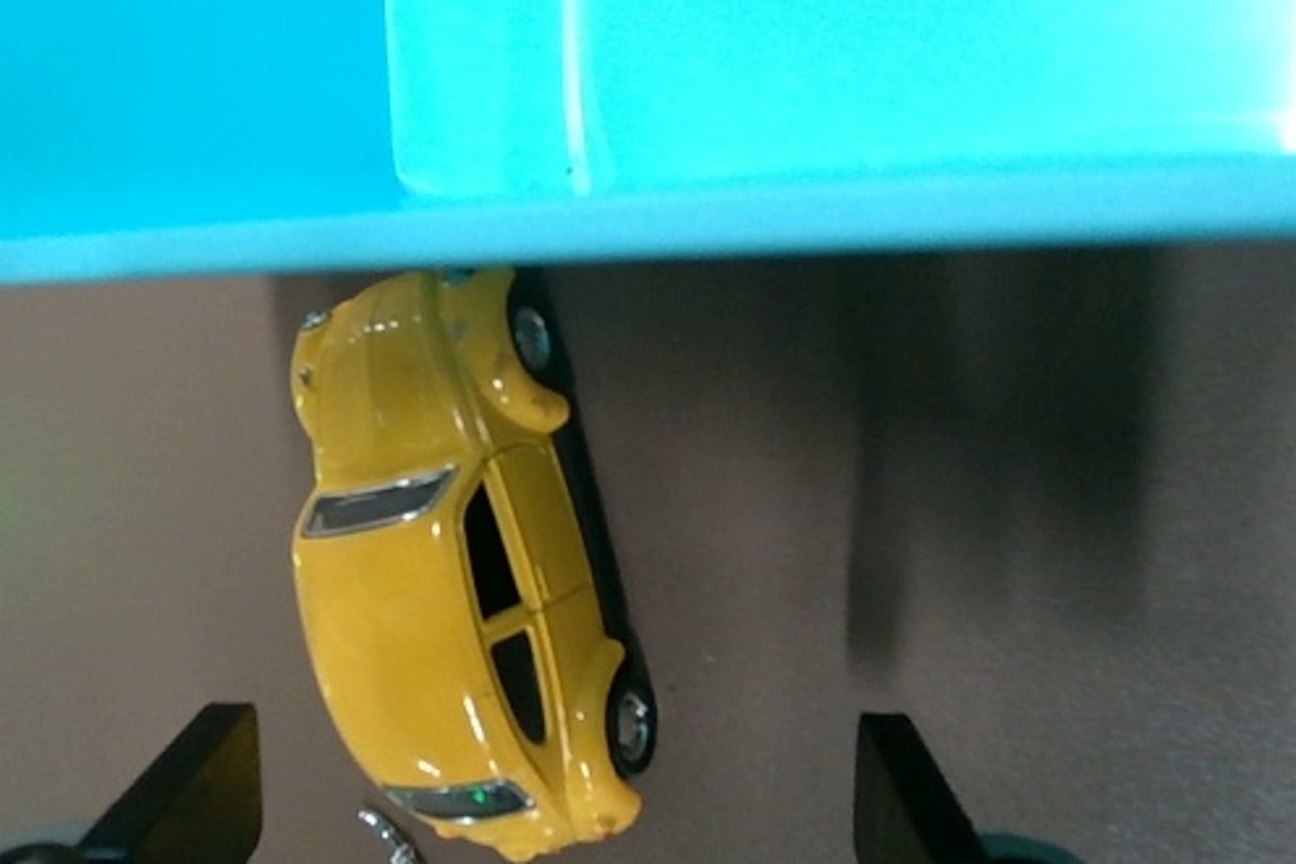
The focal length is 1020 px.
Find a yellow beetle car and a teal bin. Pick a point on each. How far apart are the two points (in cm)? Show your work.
Yellow beetle car: at (477, 668), depth ≈ 15.8 cm
Teal bin: at (210, 9), depth ≈ 15.7 cm
Offset in the image plane ≈ 11.1 cm
Depth offset = 15.8 - 15.7 = 0.1 cm
Total distance = √(offset in the image plane² + depth offset²) = √(11.1² + 0.1²) = 11.1 cm
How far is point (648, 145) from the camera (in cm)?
17.2
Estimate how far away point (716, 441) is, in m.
0.177
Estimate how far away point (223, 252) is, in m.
0.086
